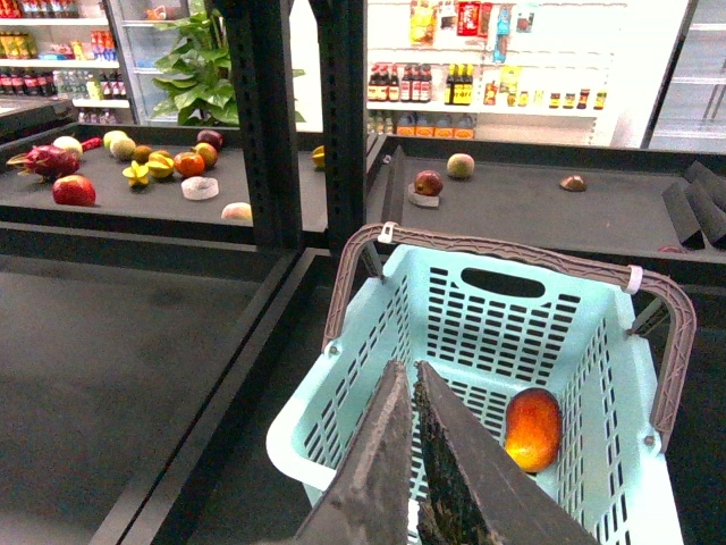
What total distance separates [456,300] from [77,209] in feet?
2.931

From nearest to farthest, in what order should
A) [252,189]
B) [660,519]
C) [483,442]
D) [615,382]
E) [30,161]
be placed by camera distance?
1. [483,442]
2. [660,519]
3. [615,382]
4. [252,189]
5. [30,161]

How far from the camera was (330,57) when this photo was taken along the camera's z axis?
707 millimetres

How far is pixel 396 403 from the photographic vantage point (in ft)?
0.271

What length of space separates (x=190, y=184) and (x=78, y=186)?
27.2cm

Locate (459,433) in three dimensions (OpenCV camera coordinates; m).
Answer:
(0.016, 0.025, 0.073)

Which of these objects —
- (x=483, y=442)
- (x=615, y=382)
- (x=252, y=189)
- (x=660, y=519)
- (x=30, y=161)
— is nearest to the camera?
(x=483, y=442)

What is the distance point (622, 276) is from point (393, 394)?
1.072 feet

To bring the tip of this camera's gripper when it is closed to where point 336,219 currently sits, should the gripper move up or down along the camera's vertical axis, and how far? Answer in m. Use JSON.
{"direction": "up", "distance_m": 0.128}

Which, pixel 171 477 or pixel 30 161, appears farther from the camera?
pixel 30 161

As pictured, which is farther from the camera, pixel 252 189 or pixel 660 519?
pixel 252 189

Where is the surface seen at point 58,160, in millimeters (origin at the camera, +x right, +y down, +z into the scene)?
(-925, -359, 1363)

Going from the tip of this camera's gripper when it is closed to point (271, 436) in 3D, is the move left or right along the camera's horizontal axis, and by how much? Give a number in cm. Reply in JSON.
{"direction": "left", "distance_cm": 8.2}

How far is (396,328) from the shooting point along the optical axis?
58.4cm

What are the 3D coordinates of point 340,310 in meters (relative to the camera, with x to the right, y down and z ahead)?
(-0.020, 0.029, 0.421)

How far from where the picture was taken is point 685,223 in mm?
1069

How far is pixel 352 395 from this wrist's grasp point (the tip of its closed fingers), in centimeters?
38.6

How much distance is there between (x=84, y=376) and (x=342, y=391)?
0.454 m

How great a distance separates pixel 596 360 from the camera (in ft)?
1.657

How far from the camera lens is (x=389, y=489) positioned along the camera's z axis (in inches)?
2.55

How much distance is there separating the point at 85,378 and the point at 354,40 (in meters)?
0.659

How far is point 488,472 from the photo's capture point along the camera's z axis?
65 mm

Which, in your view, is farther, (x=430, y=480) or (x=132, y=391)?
(x=132, y=391)

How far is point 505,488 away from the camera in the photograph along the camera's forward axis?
6.3 centimetres

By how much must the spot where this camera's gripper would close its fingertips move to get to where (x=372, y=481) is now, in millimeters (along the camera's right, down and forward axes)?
(-9, 10, -38)

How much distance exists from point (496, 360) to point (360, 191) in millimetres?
390

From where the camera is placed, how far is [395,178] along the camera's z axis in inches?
52.46
